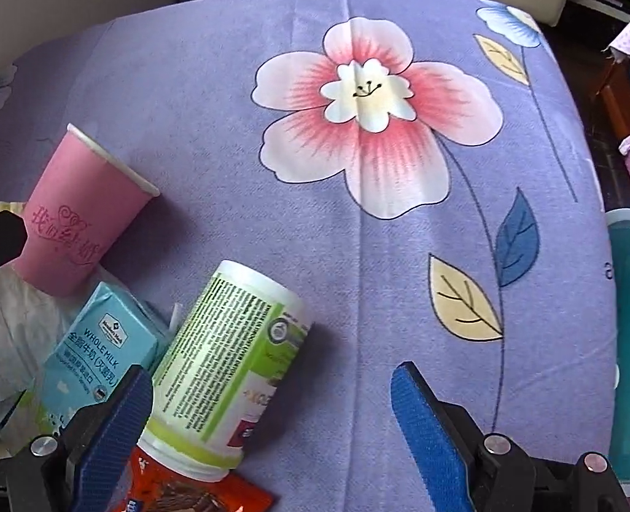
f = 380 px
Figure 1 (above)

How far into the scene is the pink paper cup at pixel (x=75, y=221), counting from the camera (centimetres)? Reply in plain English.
The pink paper cup at pixel (x=75, y=221) sits about 16.8 cm away.
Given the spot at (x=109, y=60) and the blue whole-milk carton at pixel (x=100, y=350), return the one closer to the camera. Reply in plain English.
It looks like the blue whole-milk carton at pixel (x=100, y=350) is nearer.
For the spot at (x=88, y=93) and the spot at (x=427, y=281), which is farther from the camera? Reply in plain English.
It would be the spot at (x=88, y=93).
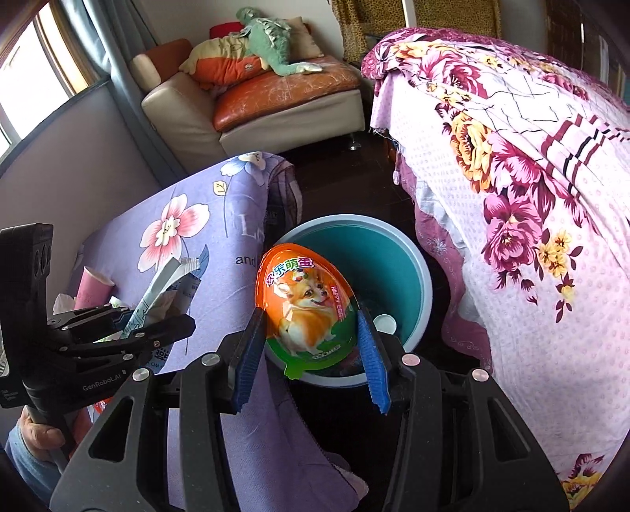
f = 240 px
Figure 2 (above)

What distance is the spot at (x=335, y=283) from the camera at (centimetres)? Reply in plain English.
Its depth is about 12.3 cm.
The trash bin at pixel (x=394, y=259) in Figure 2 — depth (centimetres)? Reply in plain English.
34.9 cm from the camera.
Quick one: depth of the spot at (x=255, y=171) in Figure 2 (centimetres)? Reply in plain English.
Looks like 40.2 cm.
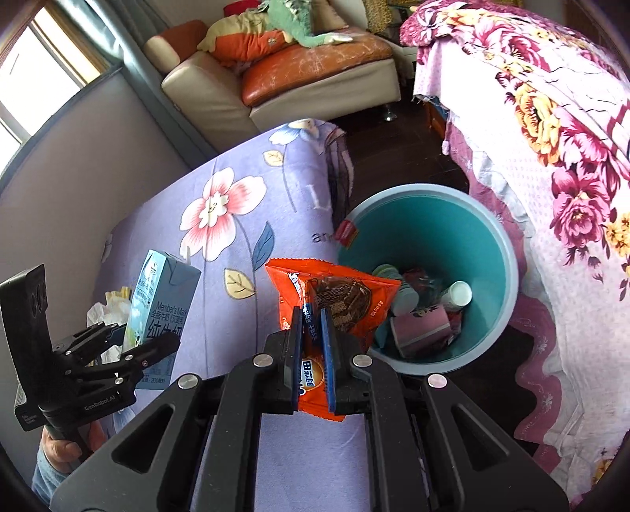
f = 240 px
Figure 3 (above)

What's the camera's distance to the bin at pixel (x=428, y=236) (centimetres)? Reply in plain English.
35.5 cm, roughly.
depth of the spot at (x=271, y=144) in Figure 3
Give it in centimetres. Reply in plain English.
I'd estimate 36.1 cm.
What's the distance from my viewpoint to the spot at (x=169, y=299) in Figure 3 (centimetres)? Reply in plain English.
About 17.4 cm from the camera.
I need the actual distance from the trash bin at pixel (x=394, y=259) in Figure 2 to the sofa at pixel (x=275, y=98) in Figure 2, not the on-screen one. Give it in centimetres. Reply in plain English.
approx 84.5 cm
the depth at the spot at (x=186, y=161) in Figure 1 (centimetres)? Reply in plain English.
It's roughly 23.1 cm from the lens.
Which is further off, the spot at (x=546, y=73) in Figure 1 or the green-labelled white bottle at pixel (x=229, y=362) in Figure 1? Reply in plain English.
My answer is the spot at (x=546, y=73) in Figure 1.
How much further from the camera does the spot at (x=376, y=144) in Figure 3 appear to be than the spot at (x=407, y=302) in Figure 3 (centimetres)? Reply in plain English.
Roughly 62.0 cm.
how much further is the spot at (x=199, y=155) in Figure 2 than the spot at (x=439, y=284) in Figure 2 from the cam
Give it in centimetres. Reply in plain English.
Around 29.5 cm deeper.
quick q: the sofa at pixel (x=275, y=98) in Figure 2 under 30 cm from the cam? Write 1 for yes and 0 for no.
0
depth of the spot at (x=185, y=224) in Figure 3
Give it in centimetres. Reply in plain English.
35.9 cm.
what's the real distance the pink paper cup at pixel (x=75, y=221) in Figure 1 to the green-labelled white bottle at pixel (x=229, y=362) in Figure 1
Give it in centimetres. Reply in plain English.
Roughly 11.4 cm in a straight line.
